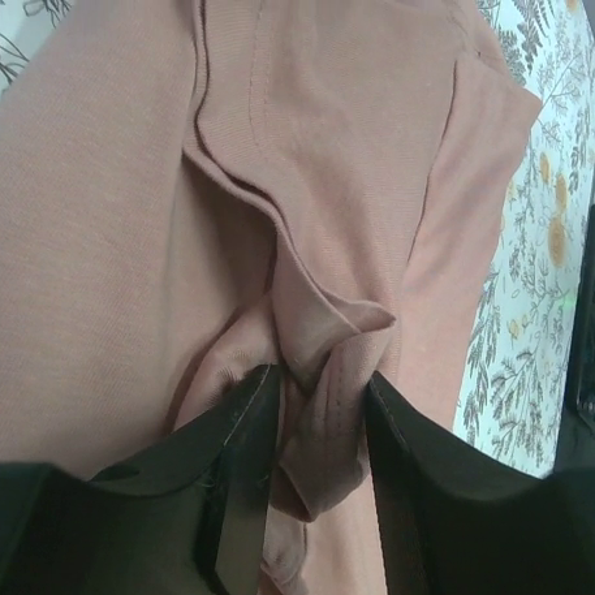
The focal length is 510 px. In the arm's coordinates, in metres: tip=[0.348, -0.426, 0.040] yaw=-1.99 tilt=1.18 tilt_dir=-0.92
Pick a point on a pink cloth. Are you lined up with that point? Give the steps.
Pink cloth: pixel (322, 391)
Where the gripper would land if lowered vertically: (317, 378)
Gap right in the image ≈ -0.008 m
Gap up in the image ≈ -0.002 m
Image right, in the arm's axes = (cos(yaw), sin(yaw)) = (cos(-1.99), sin(-1.99)) = (-0.407, -0.913)
Image up, in the arm's axes = (-sin(yaw), cos(yaw)) = (0.913, -0.407)
Move = gap right * image right + gap up * image up = -0.008 * (-0.407, -0.913) + (-0.002) * (0.913, -0.407) = (0.001, 0.008) m
Goal = tip + move = (0.348, -0.426) + (0.001, 0.008) = (0.349, -0.418) m
Length of the move = sqrt(0.001^2 + 0.008^2) = 0.008 m
Lined up (within 0.02 m)? 0.008 < 0.02, so yes
